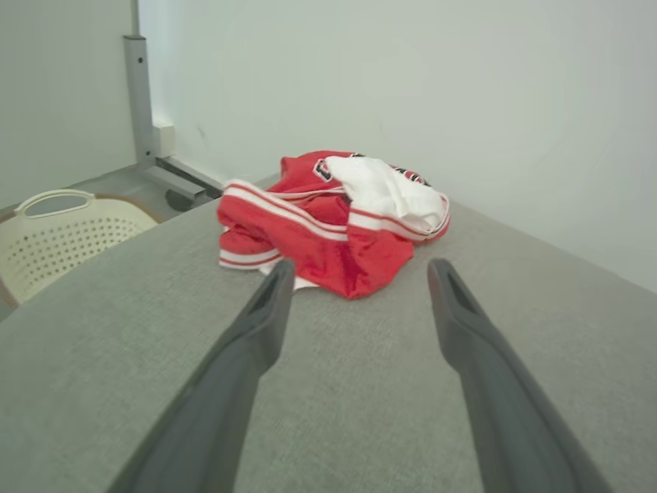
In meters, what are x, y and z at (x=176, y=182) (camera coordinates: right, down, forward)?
(-0.392, -0.167, 0.895)

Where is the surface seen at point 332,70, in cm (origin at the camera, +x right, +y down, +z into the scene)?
(0.9, -34.7, 65.9)

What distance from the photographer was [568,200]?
0.54 metres

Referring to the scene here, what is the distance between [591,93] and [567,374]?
0.47 metres

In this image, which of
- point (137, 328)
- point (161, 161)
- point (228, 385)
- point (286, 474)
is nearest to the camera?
point (228, 385)

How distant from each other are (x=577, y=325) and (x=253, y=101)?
75.2 cm

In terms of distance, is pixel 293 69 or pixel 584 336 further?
pixel 293 69

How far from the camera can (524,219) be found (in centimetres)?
58.9

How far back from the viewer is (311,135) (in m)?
0.74

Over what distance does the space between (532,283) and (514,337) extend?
100 mm

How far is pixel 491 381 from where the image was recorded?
6.4cm

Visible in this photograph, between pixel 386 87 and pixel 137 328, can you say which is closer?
pixel 137 328

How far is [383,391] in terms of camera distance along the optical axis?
0.698ft

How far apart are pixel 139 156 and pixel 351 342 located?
2.824ft

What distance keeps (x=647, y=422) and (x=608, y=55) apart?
0.51 m

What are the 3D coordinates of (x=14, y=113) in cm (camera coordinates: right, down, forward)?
(-56.9, -24.1, 62.0)

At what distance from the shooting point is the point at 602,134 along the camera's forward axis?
485 mm

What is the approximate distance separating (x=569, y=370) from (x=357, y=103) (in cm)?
58.5

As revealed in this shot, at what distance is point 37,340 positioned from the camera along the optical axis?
230 millimetres

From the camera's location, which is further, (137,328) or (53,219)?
(53,219)

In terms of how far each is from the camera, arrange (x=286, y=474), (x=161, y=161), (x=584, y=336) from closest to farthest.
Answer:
(x=286, y=474) < (x=584, y=336) < (x=161, y=161)

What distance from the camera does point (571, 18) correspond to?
45.4 centimetres

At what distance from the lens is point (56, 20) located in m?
0.62
